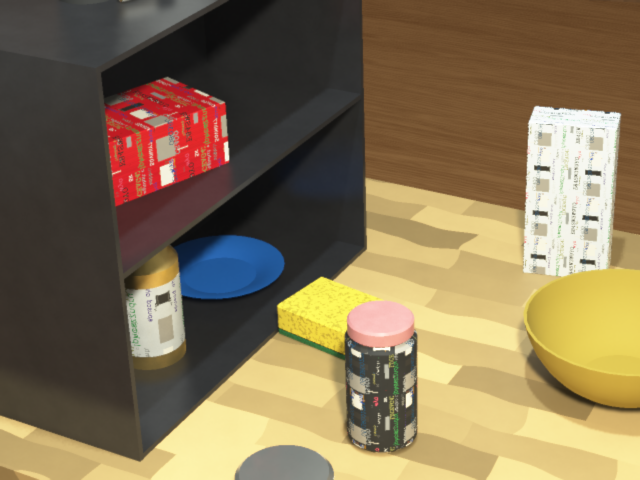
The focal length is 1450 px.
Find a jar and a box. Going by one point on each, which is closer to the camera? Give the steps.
Jar: pixel (381, 376), depth ≈ 126.0 cm
Box: pixel (570, 190), depth ≈ 152.5 cm
Comparison: 126.0 < 152.5
Answer: jar
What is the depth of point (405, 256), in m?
1.628
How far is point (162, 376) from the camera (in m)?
1.419
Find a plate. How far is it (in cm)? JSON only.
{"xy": [226, 266], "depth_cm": 160.1}
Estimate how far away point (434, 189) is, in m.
3.224
